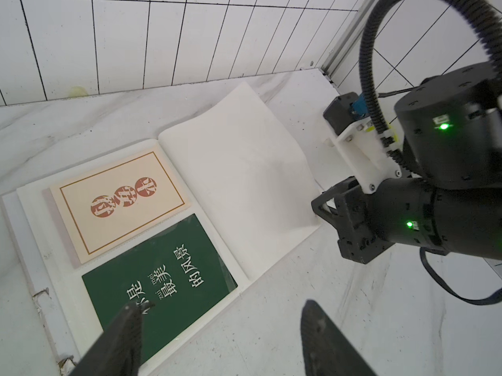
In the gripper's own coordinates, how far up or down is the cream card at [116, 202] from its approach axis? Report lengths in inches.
4.1 in down
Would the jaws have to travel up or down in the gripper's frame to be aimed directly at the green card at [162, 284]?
down
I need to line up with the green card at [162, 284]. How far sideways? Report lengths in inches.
2.2 in left
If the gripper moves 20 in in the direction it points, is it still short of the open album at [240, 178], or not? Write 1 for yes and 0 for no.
0
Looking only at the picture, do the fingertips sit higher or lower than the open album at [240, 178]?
lower
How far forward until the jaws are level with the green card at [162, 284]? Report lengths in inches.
5.7 in
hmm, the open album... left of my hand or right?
right
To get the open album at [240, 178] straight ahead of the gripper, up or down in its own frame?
down
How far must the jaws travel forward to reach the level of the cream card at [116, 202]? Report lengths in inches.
8.3 in
